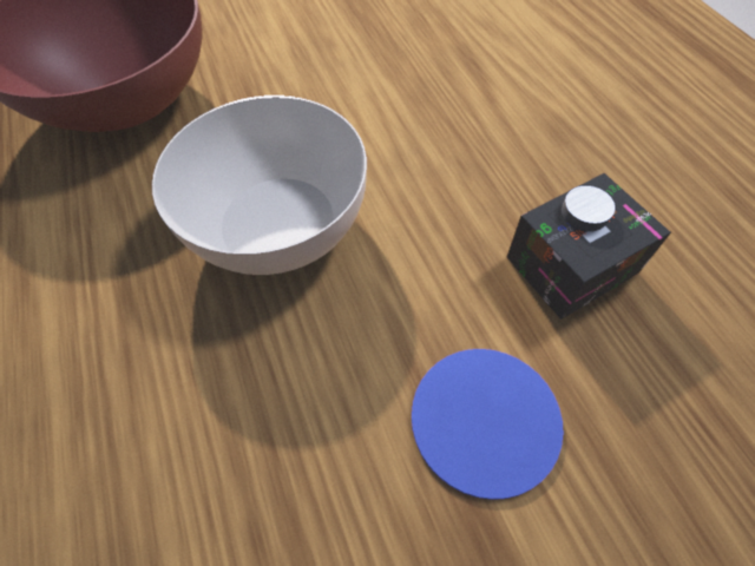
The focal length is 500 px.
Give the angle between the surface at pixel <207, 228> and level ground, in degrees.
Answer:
About 47°.
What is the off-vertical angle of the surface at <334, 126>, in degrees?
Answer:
About 7°.
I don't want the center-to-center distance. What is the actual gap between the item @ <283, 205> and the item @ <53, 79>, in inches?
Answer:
About 2.4 inches.
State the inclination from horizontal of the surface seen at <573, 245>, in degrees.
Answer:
About 0°.
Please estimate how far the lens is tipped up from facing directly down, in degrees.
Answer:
About 31°.
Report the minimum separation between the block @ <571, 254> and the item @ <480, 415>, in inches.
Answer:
About 1.9 inches.
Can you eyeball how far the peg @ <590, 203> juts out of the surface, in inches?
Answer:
About 0.4 inches.
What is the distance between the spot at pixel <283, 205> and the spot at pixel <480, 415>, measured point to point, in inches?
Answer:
About 9.0 inches.
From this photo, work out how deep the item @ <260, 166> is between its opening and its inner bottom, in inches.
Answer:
About 2.4 inches.
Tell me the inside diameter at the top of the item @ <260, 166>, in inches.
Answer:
About 5.9 inches.
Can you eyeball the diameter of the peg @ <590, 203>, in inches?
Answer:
About 1.3 inches.
